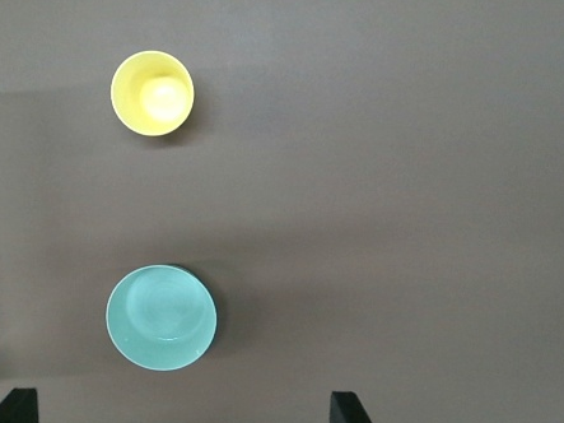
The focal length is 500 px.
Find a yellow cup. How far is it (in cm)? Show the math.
Pixel: (153, 88)
Edges: (152, 51), (152, 135)
Span in pixels = 135 - 51 = 84 px
Physical span ~ 8.5 cm
Distance from the camera = focal length * physical span / span in pixels = 500 * 8.5 / 84 = 50.6 cm
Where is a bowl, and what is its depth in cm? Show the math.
Pixel: (161, 311)
Edges: (107, 317), (215, 317)
Span in pixels = 215 - 107 = 108 px
Physical span ~ 12.3 cm
Distance from the camera = focal length * physical span / span in pixels = 500 * 12.3 / 108 = 56.9 cm
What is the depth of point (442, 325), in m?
0.58
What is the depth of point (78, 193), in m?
0.56
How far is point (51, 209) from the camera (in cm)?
56.5
